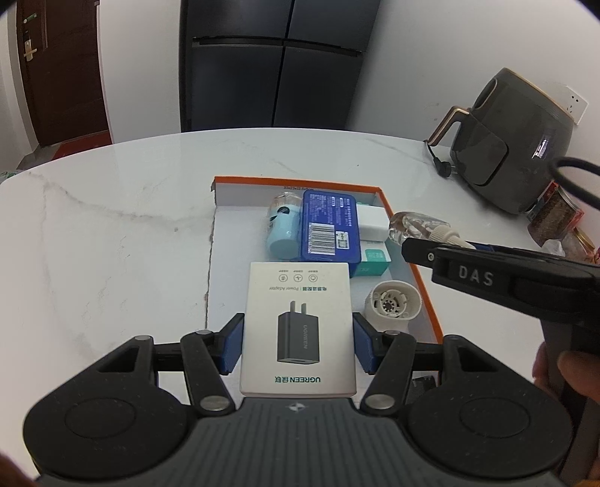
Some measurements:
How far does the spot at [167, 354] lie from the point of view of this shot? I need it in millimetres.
approximately 89 mm
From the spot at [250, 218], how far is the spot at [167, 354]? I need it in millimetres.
approximately 277 mm
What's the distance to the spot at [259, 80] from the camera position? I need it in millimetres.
approximately 1033 mm
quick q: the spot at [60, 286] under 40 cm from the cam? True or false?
true
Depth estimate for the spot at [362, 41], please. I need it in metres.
approximately 0.979 m
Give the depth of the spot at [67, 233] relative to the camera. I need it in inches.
approximately 11.4 in
